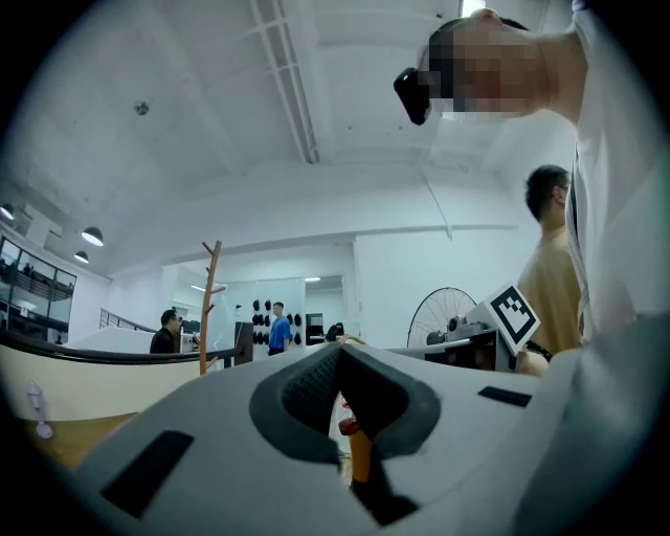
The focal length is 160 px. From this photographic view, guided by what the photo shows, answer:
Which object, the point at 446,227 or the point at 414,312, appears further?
the point at 446,227

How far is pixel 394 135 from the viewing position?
5.585 feet

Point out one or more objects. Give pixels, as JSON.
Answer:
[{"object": "orange handle", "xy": [360, 461]}]

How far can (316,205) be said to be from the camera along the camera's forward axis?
5.913 ft

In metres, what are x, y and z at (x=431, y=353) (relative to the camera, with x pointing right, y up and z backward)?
(0.090, -0.083, -0.124)

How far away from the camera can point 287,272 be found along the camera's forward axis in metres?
3.701

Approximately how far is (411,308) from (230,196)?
9.516 ft

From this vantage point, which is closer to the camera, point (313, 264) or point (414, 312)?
point (414, 312)

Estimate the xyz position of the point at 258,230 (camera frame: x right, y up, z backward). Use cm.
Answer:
(-95.3, 42.6, -179.0)

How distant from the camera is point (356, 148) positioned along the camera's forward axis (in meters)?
1.915

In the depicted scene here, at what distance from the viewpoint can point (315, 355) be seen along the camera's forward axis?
0.093 meters

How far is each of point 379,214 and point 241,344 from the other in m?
2.038

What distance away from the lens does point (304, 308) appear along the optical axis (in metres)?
3.409

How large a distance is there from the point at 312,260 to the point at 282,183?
6.580ft

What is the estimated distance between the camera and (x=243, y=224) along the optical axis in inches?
73.56

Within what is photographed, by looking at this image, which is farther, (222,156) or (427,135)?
(222,156)

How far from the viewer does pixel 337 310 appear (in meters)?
4.218

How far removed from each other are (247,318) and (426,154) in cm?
464.2
